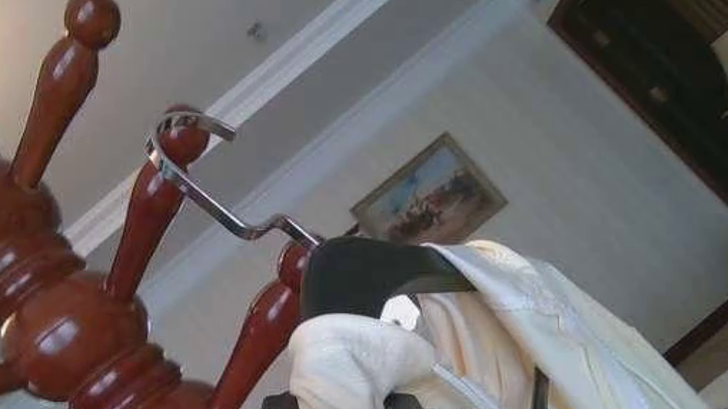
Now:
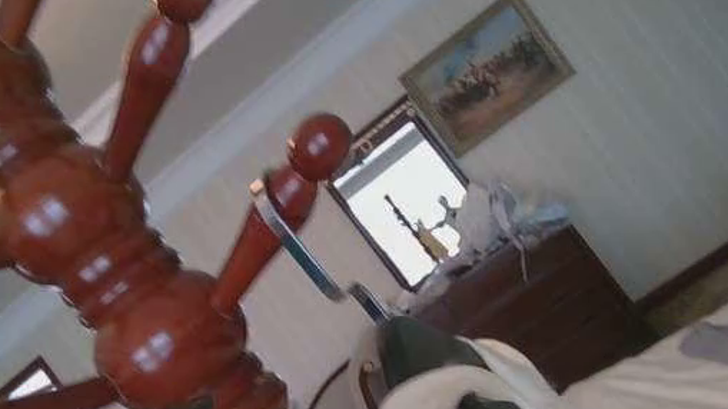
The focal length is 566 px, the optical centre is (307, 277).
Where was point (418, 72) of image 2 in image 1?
[367, 205]
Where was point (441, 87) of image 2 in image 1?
[388, 218]
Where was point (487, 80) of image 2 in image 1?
[430, 211]
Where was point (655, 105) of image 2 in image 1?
[582, 229]
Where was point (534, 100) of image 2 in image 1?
[474, 228]
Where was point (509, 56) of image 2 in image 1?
[448, 189]
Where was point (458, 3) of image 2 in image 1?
[398, 145]
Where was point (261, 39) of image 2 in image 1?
[220, 177]
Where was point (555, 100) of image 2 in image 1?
[493, 227]
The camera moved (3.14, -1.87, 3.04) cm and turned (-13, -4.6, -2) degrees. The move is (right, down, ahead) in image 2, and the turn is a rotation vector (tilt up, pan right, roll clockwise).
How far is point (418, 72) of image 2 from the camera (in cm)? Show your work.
Match in image 1: (367, 205)
Lens distortion: small
Without the rotation = (367, 205) rotated by (13, 4.6, 2) degrees = (423, 70)
Parallax in x = 423 - 418 = 5 px, too small to triangulate
Estimated depth ≈ 334.5 cm
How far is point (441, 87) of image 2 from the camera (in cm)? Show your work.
Match in image 1: (388, 218)
Lens distortion: small
Without the rotation = (388, 218) rotated by (13, 4.6, 2) degrees = (445, 85)
Parallax in x = 445 - 441 = 4 px, too small to triangulate
Estimated depth ≈ 333.3 cm
